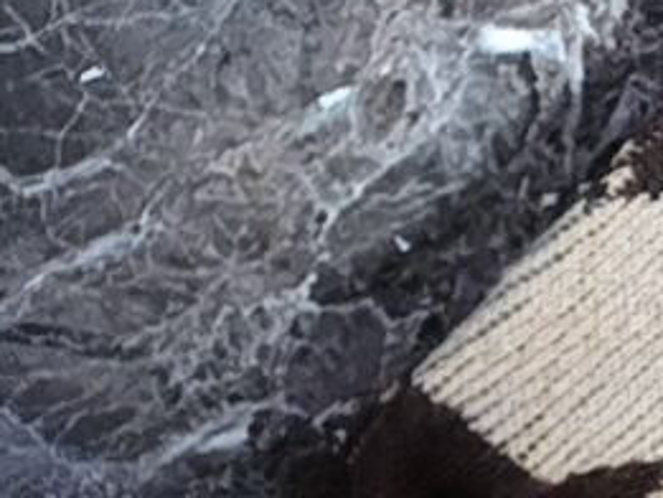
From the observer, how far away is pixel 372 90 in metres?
0.109

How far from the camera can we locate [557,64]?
10.9 centimetres

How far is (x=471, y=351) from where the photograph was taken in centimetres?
9.3

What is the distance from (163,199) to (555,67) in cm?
5.3

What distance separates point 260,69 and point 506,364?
4.8cm

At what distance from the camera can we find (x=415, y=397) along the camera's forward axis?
93 mm

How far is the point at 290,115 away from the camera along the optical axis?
10.9 centimetres

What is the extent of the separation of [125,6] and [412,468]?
0.068 meters

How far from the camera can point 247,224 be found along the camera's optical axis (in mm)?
109

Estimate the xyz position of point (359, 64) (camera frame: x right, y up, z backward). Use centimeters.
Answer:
(0.3, 2.3, -10.9)

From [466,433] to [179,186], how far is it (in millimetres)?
47

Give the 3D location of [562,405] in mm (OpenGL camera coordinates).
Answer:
(25, -17, -91)

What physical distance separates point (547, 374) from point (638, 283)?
0.047 feet

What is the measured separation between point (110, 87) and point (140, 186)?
0.013 metres

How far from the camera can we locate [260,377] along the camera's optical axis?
0.109 meters

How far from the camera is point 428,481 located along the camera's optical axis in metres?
0.092

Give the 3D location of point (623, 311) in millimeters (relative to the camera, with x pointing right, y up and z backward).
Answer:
(32, -7, -92)

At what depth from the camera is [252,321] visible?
0.109m
